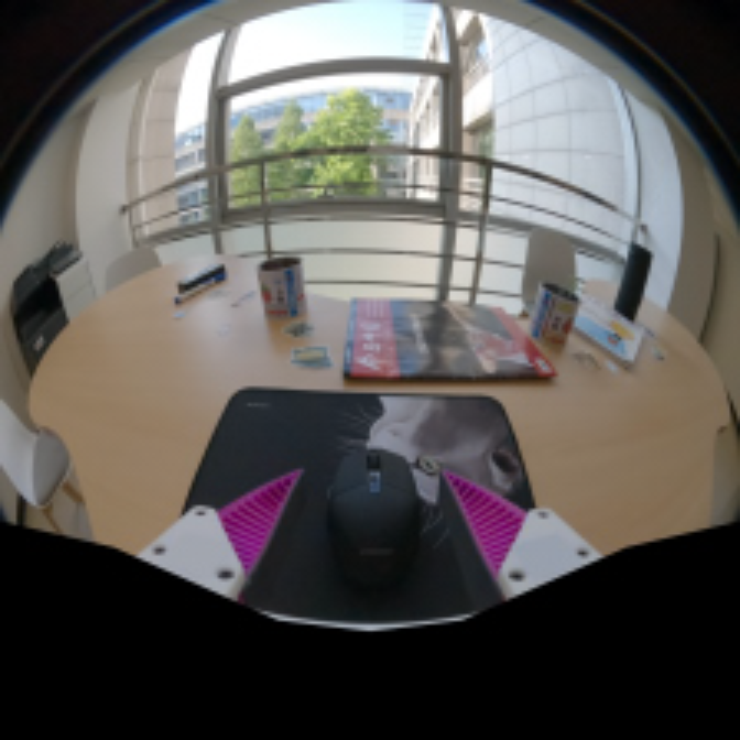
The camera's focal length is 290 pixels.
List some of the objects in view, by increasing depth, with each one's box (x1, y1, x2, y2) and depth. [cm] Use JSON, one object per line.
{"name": "black computer mouse", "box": [327, 449, 423, 588], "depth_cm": 15.9}
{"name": "black mouse pad", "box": [185, 390, 535, 624], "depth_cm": 25.5}
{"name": "small card", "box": [291, 347, 334, 367], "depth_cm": 36.4}
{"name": "printed cup", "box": [532, 284, 578, 344], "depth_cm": 36.5}
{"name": "red magazine", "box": [344, 297, 555, 380], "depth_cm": 38.7}
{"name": "printed cup", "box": [258, 258, 307, 317], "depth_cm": 40.4}
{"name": "small card", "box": [284, 320, 314, 337], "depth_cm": 41.6}
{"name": "black eraser", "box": [178, 264, 225, 294], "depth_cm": 57.6}
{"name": "white chair", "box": [522, 228, 575, 314], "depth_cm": 111.8}

